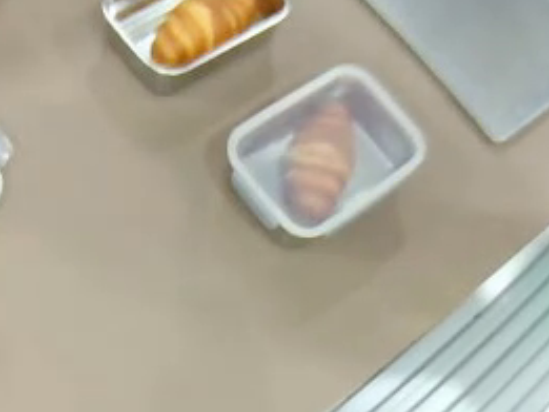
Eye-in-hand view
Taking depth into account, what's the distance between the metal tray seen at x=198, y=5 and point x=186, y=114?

approximately 12.2 cm

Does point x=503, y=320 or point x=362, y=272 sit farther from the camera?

point x=503, y=320

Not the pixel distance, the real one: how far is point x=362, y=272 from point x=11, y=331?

approximately 35.5 cm

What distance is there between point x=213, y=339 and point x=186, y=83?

approximately 27.6 cm

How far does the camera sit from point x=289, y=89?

approximately 85.0 cm

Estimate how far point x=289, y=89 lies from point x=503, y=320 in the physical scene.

approximately 40.6 cm

